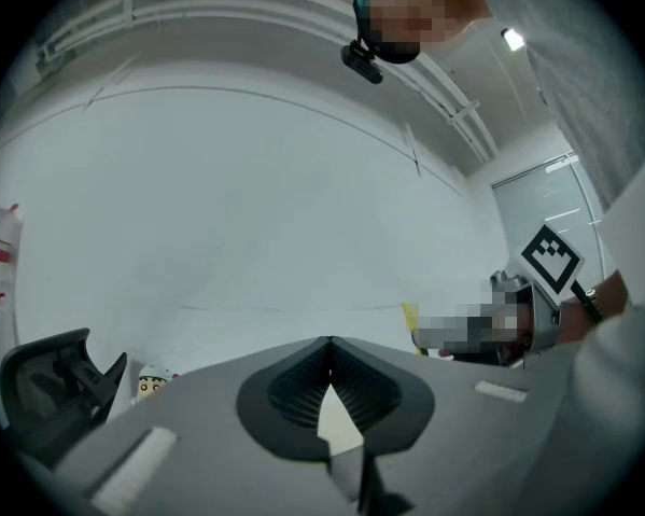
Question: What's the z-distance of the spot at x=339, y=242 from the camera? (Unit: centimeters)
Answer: 65.8 centimeters

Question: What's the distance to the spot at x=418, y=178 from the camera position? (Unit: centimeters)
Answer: 103.9 centimeters

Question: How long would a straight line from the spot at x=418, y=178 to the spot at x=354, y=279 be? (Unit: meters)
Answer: 0.985 meters

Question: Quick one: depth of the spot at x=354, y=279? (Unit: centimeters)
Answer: 65.5 centimeters

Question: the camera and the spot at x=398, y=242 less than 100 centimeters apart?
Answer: yes

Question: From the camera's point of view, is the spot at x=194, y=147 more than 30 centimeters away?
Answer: yes

